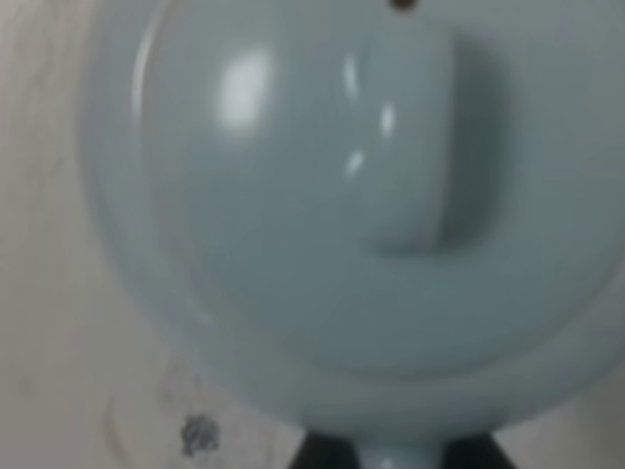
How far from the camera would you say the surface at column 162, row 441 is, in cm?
21.0
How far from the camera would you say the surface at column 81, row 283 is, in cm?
20.7
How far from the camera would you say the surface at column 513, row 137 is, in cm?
9.4
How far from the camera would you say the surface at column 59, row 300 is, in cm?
20.8
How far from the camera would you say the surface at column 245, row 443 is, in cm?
20.9
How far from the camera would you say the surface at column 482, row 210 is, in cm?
9.4
